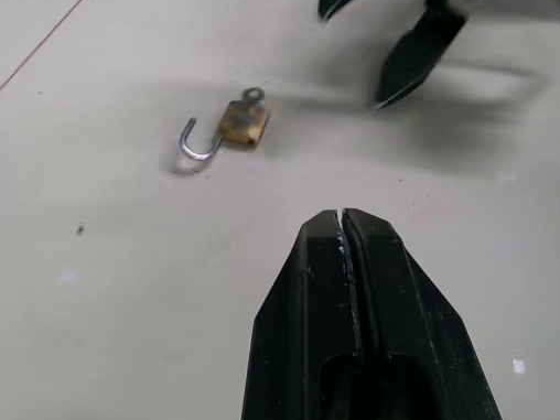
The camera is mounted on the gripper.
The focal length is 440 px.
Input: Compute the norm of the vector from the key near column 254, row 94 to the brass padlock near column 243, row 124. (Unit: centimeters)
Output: 2.6
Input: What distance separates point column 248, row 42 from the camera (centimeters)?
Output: 27.2
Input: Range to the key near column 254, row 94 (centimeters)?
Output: 24.6
